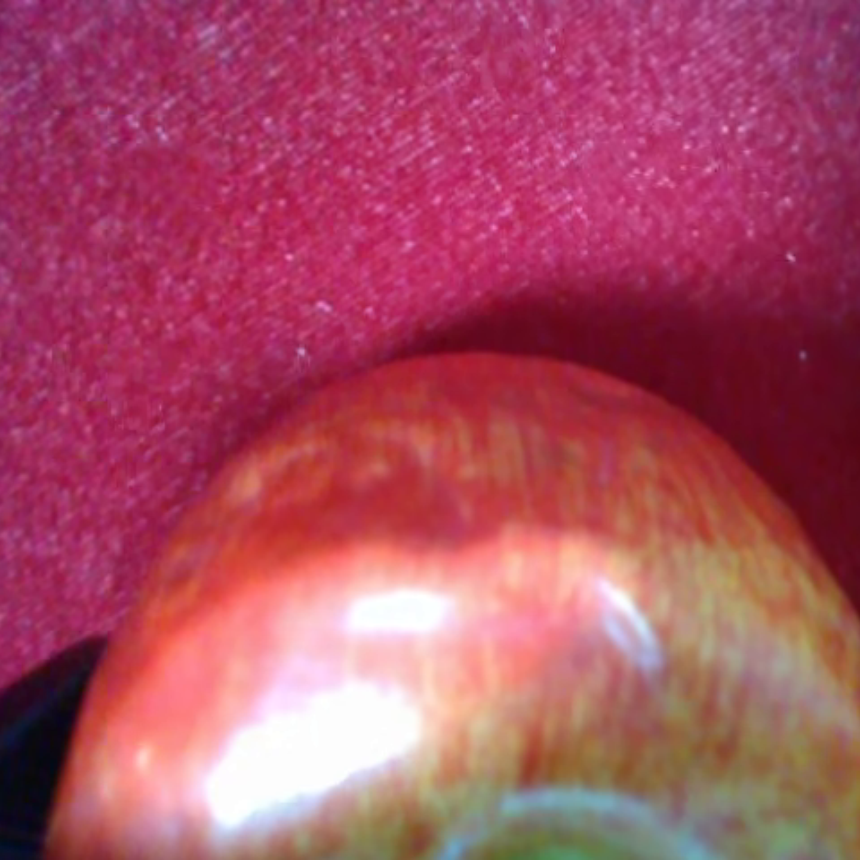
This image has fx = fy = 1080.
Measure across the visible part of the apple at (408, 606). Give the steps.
Real size ≈ 5.7 cm
Edge pixels: (135, 606), (851, 606)
Size in the image = 851 − 135 = 716 px
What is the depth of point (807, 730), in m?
0.080
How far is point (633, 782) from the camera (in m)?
0.076
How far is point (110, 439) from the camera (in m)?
0.134
